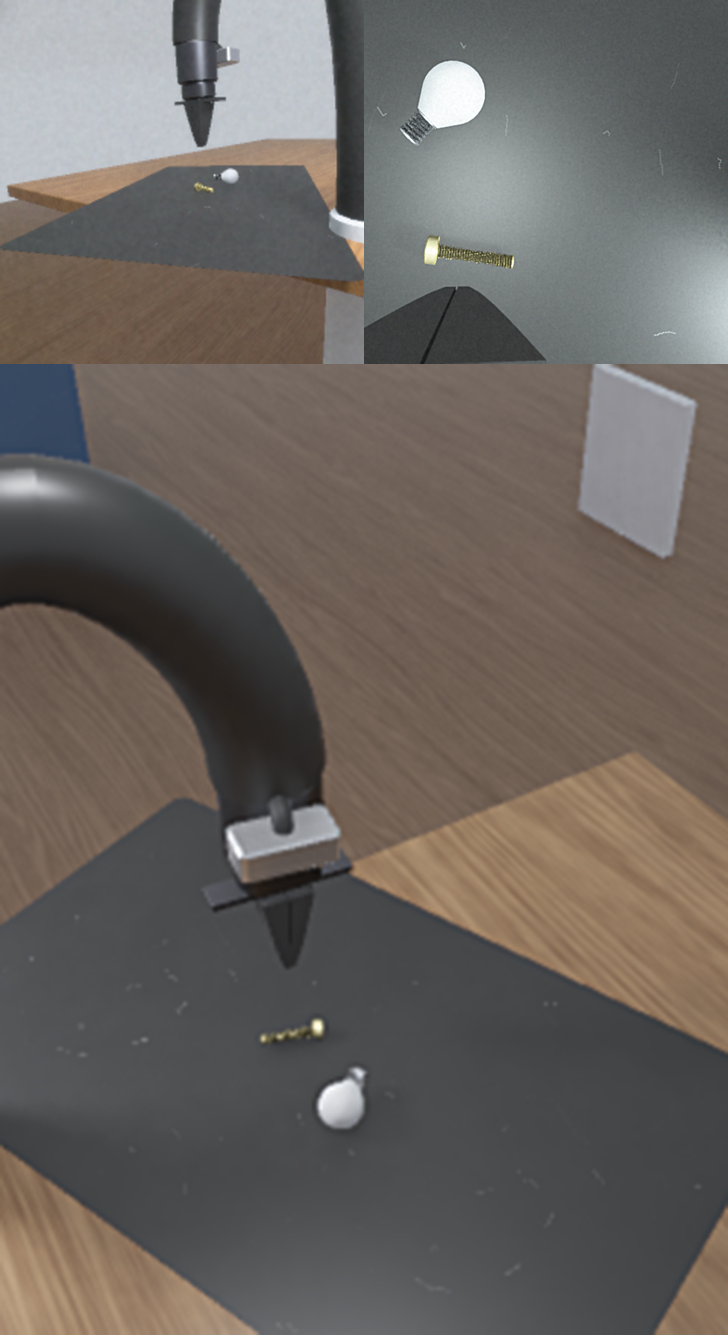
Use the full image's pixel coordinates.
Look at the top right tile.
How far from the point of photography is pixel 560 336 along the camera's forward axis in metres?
0.231

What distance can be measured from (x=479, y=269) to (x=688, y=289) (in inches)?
4.70

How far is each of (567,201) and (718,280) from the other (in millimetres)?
98

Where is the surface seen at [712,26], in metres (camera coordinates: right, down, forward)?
(0.093, -0.088, 0.240)

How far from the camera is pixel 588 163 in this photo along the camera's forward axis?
0.231m

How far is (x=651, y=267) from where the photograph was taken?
238mm

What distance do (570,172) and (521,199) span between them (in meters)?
0.031

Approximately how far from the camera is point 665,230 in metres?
0.238

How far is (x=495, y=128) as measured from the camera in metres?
0.223

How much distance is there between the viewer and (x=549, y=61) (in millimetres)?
226

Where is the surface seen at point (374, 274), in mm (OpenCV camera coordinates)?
(-95, 51, 214)

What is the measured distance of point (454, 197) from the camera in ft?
0.722

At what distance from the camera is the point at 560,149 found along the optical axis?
0.749 ft
